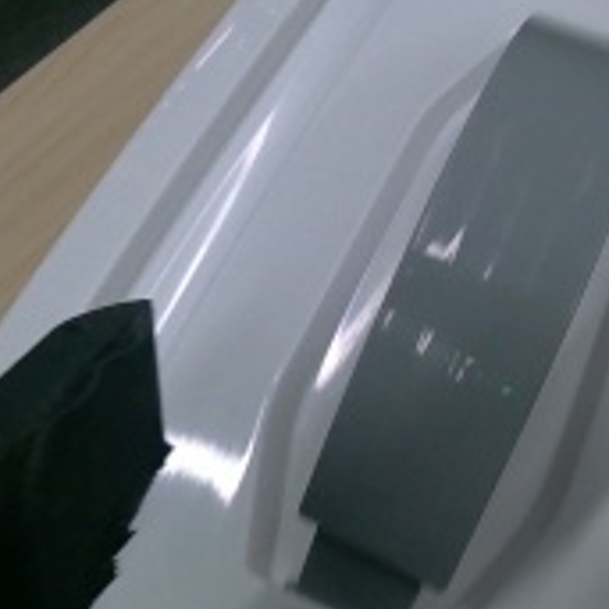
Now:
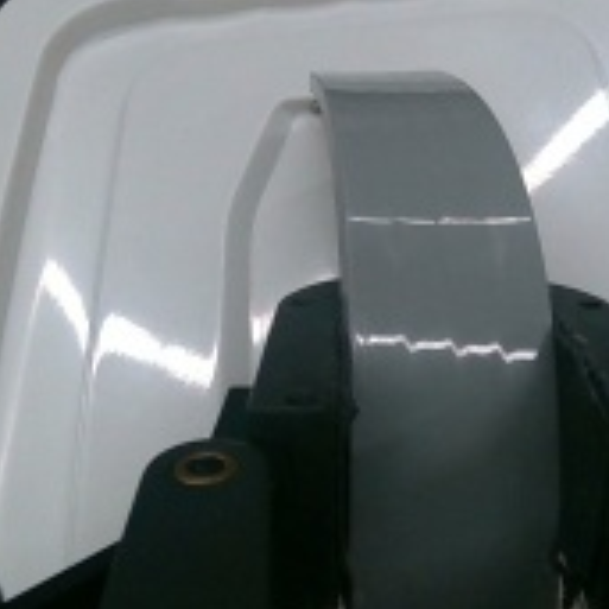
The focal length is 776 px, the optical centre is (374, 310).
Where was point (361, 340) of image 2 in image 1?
moved
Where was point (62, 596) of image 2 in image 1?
on the gripper
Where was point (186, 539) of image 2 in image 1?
on the gripper
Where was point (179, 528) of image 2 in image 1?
on the gripper
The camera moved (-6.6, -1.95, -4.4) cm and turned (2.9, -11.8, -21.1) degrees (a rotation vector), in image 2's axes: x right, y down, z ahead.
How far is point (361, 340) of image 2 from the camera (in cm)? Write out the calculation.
Same point in image 1: it moved, so can't triangulate
Estimated depth ~ 8.9 cm
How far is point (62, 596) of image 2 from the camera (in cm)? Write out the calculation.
Same point in image 1: it moves with the camera, so can't triangulate
Estimated depth ~ 6.7 cm
